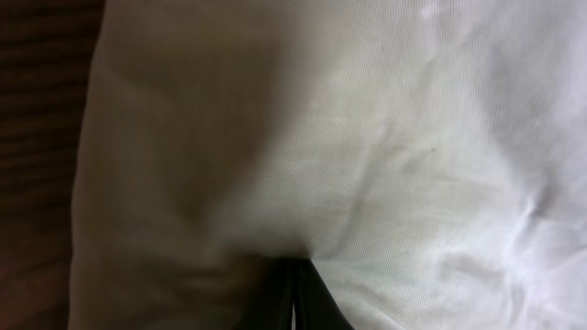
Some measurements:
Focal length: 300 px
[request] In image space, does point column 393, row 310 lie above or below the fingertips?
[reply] Below
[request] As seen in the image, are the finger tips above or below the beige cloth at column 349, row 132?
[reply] Below
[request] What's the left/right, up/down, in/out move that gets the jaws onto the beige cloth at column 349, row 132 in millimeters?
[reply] Right by 16mm, then up by 44mm, then forward by 9mm
